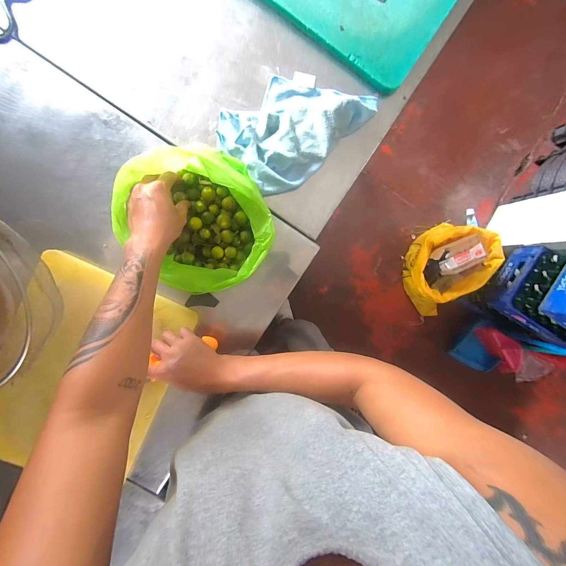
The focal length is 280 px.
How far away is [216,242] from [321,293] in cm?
89.2

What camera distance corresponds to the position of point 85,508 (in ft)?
0.71

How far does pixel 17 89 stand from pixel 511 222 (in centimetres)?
186.6

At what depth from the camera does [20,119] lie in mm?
495

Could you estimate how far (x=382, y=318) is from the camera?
1380mm

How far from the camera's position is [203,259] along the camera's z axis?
1.738 feet

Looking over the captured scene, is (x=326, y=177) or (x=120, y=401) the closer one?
(x=120, y=401)

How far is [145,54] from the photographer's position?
1.689 ft

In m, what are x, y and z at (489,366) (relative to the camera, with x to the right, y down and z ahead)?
(1.041, 0.420, 1.397)

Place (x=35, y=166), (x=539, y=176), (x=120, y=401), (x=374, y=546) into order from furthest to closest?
(x=539, y=176), (x=35, y=166), (x=120, y=401), (x=374, y=546)

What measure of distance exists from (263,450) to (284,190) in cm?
42.8

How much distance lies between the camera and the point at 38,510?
8.35 inches

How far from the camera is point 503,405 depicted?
1.46 m

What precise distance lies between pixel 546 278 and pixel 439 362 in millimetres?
609

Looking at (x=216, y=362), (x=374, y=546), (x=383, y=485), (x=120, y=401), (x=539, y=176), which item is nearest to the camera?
(x=374, y=546)

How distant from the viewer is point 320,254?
132.4 cm

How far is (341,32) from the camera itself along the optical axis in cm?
50.9

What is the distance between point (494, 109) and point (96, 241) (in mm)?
1697

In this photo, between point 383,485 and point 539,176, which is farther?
point 539,176

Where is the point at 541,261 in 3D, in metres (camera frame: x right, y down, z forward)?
(0.982, -0.082, 1.055)

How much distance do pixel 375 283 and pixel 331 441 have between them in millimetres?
1201

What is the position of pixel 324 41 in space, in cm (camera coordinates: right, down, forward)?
(7.6, -44.4, 51.1)

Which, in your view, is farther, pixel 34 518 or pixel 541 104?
pixel 541 104
